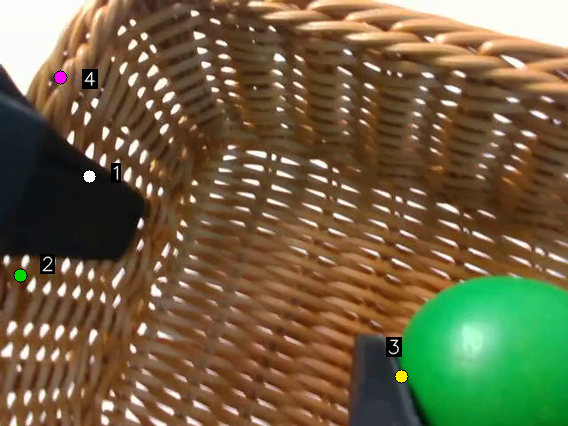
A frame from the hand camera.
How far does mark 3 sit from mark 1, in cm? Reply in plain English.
The direct distance between mark 1 and mark 3 works out to 10.1 cm.
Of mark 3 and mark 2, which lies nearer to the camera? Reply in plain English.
Of mark 2 and mark 3, the one nearer the lens is mark 3.
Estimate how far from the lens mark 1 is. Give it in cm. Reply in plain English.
Mark 1 is at a depth of 15.2 cm.
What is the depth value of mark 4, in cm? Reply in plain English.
The camera depth at mark 4 is 15.3 cm.
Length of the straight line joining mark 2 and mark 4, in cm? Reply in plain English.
The estimated distance from mark 4 to mark 2 is 6.0 cm.
